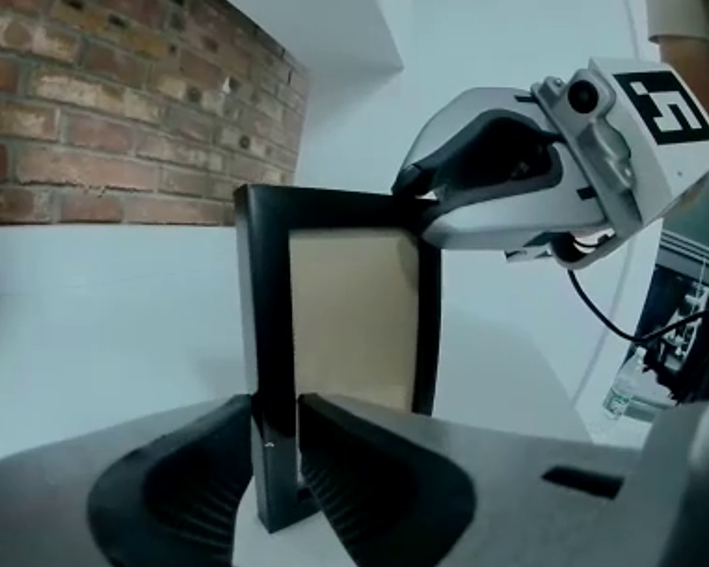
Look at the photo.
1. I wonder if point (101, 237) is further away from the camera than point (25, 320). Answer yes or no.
yes
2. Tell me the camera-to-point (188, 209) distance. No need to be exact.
Depth: 485 mm.
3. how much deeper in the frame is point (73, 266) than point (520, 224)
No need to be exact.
Around 106 mm, I think.
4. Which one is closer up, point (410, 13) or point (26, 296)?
The closer one is point (26, 296).
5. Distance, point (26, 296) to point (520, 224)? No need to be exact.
It comes to 431 mm.
